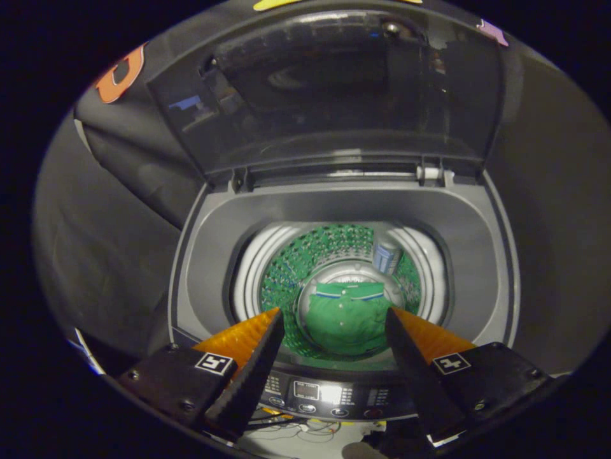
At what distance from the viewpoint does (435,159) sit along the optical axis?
194mm

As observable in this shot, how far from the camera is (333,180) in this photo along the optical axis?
23.1 centimetres

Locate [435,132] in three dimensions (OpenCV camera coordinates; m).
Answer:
(0.139, -0.128, 0.170)

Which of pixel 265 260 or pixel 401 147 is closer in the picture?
pixel 401 147

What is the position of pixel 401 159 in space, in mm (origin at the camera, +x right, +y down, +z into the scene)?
(110, -96, 209)

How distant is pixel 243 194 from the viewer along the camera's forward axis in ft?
0.804

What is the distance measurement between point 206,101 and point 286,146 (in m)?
0.131

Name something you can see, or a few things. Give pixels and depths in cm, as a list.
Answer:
- top-loading washing machine [345, 255]: 26.1 cm

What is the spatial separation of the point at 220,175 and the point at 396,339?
0.311 m

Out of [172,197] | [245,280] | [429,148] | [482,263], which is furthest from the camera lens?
[172,197]

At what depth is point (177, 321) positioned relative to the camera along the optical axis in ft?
0.628

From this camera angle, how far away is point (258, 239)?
0.958ft

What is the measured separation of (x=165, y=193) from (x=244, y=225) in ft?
2.375

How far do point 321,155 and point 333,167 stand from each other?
0.077 feet

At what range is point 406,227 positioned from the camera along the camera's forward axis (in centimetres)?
23.1

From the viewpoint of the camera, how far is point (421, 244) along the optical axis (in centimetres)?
22.0

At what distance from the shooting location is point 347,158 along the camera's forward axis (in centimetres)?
22.6

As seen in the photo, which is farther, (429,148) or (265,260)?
(265,260)
